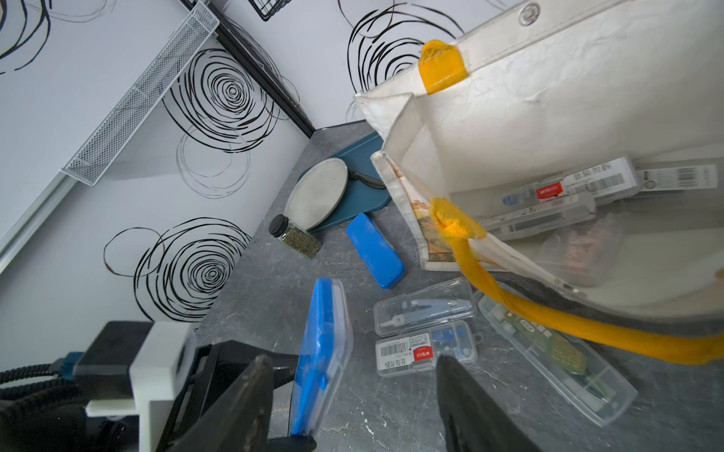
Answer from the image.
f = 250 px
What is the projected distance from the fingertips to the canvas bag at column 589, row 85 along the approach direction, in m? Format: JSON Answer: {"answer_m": 0.164}
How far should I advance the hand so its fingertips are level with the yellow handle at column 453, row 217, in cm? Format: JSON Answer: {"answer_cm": 8.1}
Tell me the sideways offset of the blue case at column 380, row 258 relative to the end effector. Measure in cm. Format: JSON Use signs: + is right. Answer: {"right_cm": 4.0}
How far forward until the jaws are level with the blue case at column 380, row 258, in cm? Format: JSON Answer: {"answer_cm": 28.6}
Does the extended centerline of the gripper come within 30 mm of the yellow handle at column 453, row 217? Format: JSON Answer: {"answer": false}
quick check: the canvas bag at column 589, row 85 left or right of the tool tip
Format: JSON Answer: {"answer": "right"}
